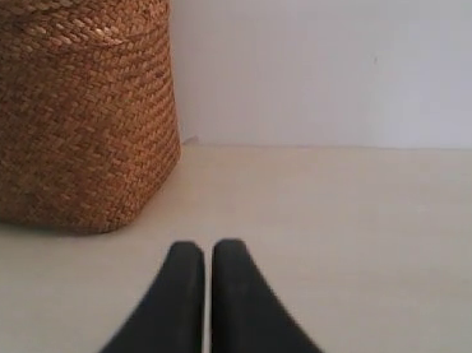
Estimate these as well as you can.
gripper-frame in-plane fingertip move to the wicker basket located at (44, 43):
0.127 m left, 0.045 m down
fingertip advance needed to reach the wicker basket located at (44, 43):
0.377 m
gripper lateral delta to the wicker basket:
0.127 m left
